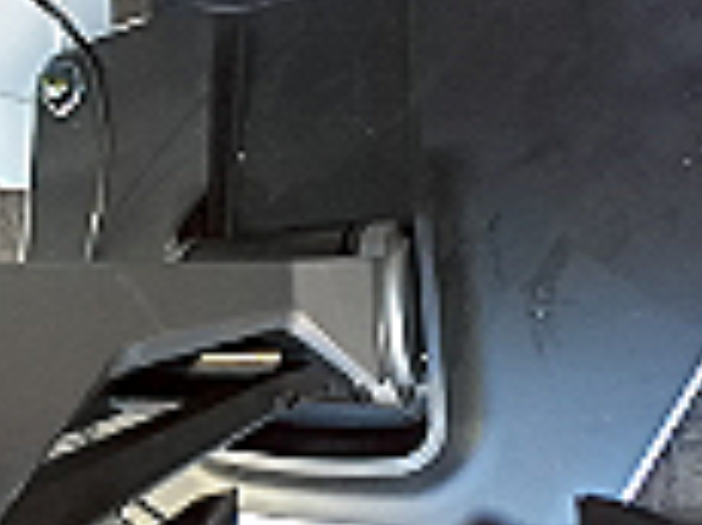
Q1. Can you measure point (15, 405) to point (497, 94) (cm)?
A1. 37.9 centimetres

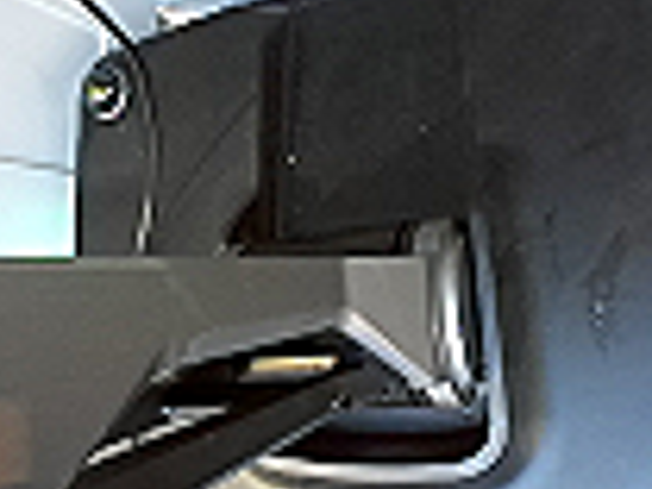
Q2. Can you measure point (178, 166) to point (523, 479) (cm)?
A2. 40.4 centimetres

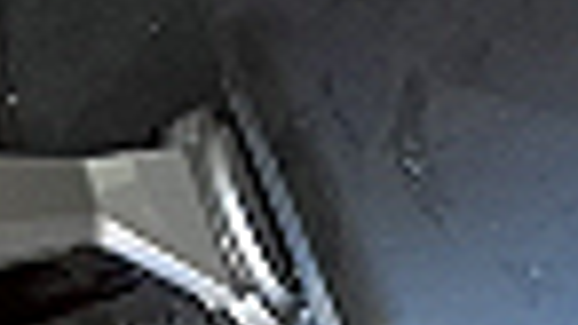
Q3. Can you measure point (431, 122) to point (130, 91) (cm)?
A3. 20.1 centimetres

